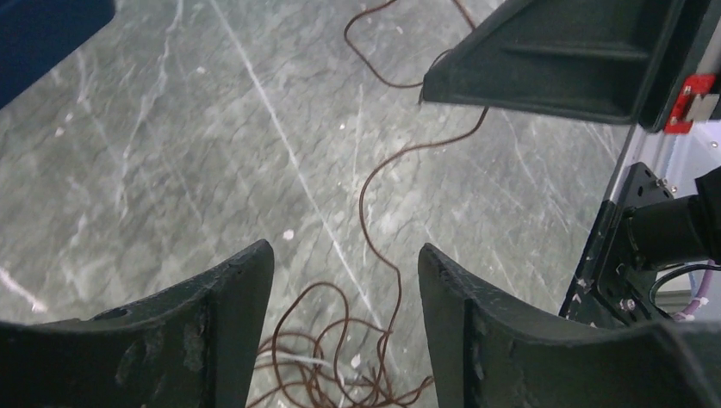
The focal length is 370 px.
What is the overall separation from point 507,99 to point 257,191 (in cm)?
16.6

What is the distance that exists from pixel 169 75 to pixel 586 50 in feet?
0.794

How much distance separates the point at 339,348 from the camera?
0.240 m

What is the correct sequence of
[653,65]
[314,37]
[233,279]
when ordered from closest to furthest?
[233,279]
[653,65]
[314,37]

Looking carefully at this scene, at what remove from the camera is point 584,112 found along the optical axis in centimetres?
14.1

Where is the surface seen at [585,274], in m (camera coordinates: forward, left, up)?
(0.357, -0.218, -0.068)

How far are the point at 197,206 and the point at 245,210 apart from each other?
0.094 feet

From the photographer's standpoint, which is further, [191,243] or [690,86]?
[191,243]

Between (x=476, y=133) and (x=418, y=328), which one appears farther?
(x=476, y=133)

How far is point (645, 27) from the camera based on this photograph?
124 millimetres

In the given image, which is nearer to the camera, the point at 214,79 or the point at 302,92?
the point at 214,79

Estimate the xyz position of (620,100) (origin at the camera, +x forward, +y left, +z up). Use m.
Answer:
(0.136, -0.096, 0.038)

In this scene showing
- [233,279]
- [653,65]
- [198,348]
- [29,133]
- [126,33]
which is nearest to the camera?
[198,348]

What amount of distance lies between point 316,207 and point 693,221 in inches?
13.38

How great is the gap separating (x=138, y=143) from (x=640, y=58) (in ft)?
0.837

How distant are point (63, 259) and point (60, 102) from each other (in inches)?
3.70

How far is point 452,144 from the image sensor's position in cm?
33.5

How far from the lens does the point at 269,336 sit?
22.7 centimetres

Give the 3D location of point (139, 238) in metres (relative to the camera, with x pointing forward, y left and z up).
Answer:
(0.214, 0.128, -0.020)

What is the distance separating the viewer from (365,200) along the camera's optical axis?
0.282 m

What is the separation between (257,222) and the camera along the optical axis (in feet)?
0.801

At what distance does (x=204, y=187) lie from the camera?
9.33 inches

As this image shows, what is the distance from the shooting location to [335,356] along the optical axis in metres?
0.237
